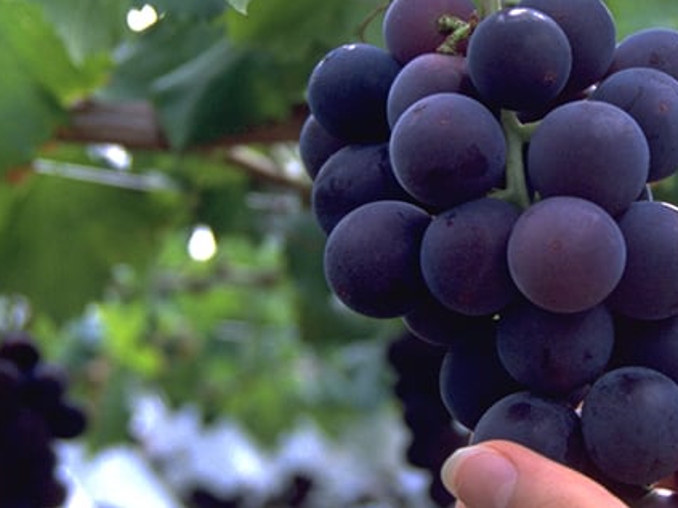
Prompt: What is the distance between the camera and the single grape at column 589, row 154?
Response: 47.0 cm.

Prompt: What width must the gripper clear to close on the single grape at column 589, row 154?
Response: 2.7 cm.

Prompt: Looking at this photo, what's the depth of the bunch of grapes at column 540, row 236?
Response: 46.1 cm.

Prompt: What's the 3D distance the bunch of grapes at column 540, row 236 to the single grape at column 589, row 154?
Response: 2.3 cm.

